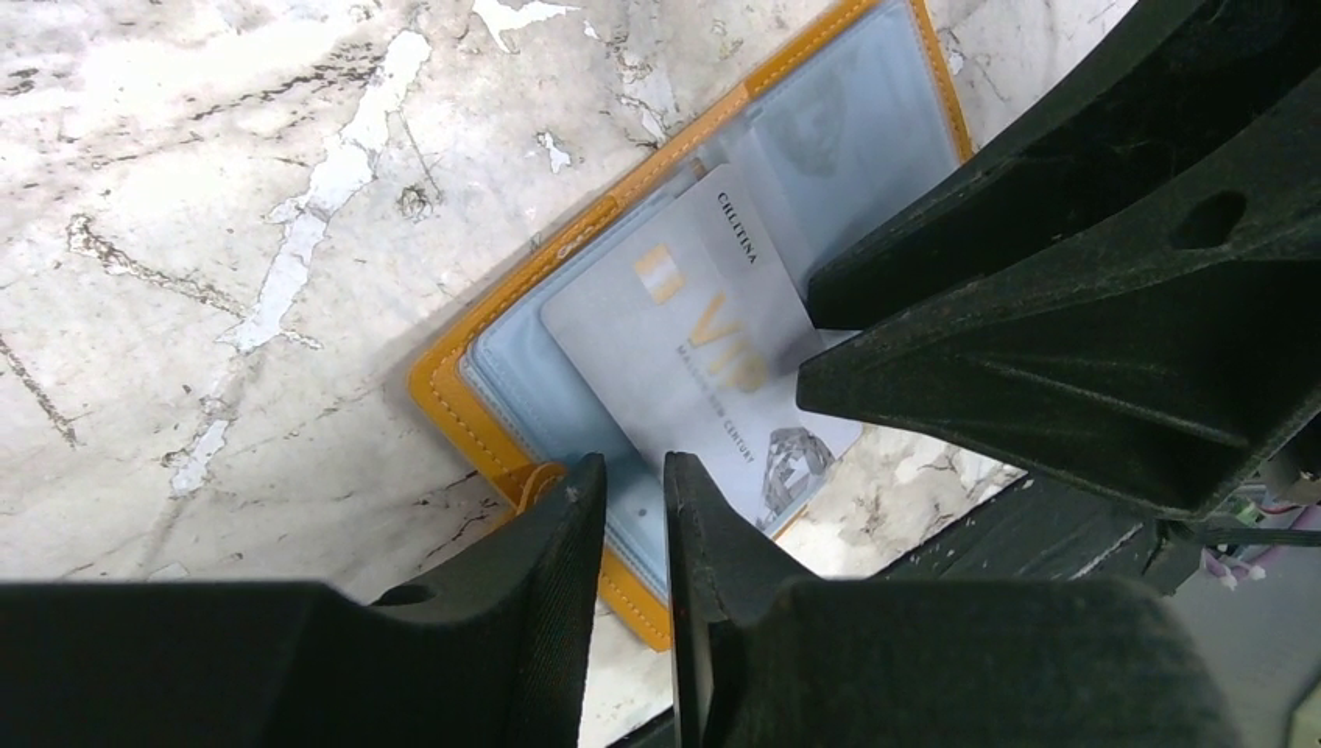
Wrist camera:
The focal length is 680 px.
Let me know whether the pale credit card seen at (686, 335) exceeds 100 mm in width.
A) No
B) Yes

A

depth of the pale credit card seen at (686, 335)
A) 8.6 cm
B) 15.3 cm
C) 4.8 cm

B

